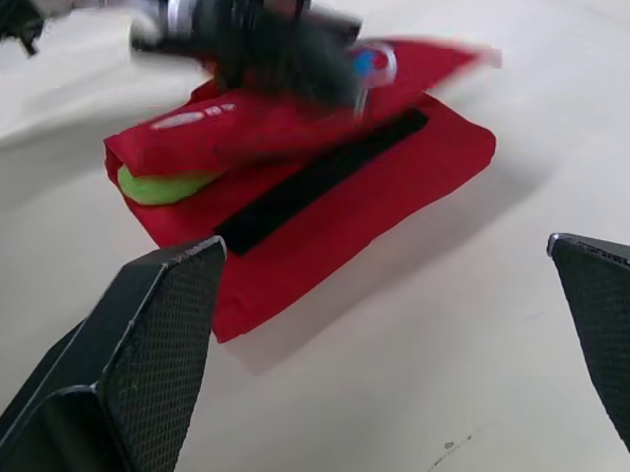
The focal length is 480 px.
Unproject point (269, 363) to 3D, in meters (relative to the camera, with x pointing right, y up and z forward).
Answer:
(-0.021, -0.057, 0.219)

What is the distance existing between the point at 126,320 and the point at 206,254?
28 mm

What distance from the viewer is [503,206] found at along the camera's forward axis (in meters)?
0.273

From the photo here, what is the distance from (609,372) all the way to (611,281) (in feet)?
0.052

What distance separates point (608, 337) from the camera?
79 mm

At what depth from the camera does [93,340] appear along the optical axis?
2.50 inches

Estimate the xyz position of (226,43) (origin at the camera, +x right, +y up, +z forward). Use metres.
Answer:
(-0.039, 0.085, 0.210)

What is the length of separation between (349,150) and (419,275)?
0.262 ft

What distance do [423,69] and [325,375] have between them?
0.504 ft

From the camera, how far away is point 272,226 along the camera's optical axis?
0.242m

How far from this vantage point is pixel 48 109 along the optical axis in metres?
0.382

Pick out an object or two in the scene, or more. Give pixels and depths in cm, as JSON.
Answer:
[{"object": "black strip", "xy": [321, 178], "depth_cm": 25.8}]

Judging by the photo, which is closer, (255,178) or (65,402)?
(65,402)

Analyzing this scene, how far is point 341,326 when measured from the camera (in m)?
0.230

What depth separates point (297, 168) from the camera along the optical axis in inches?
10.38

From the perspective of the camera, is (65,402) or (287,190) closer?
(65,402)

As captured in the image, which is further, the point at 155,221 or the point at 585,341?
the point at 155,221

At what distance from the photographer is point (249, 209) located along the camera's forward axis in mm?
250
